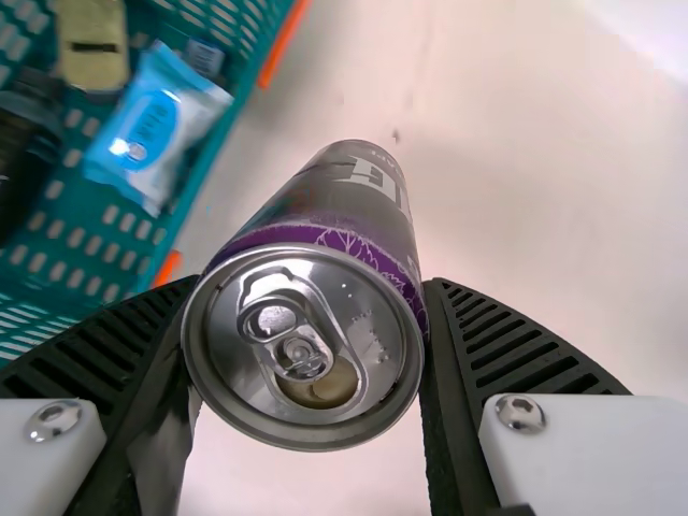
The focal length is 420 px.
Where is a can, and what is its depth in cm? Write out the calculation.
Location: (304, 327)
Opposite edges: (183, 318), (420, 283)
Size in pixels = √((420 − 183)² + (318 − 283)²) = 240 px
Actual size ≈ 5.4 cm
Distance from the camera = focal length × actual size / size in pixels = 420 × 5.4 / 240 = 9.4 cm
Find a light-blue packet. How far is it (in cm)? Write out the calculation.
Location: (170, 106)
Opposite edges: (116, 188), (191, 70)
Size in pixels = √((191 − 116)² + (188 − 70)²) = 140 px
Actual size ≈ 13.8 cm
Distance from the camera = focal length × actual size / size in pixels = 420 × 13.8 / 140 = 41.4 cm
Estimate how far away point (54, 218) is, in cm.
41.6
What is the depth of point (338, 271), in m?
0.09
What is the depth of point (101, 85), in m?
0.39
